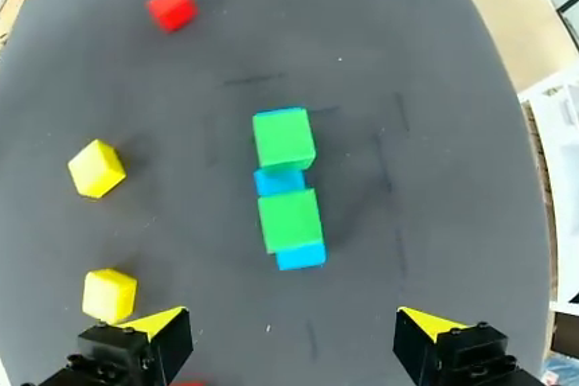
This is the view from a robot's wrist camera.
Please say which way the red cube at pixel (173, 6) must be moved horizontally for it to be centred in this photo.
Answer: right
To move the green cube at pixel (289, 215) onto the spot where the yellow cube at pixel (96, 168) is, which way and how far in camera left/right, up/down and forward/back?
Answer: left by 141 mm / up by 33 mm / forward by 12 mm
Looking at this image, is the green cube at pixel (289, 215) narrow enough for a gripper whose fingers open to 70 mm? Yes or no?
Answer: yes
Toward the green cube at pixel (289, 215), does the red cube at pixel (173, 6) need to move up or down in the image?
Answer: down
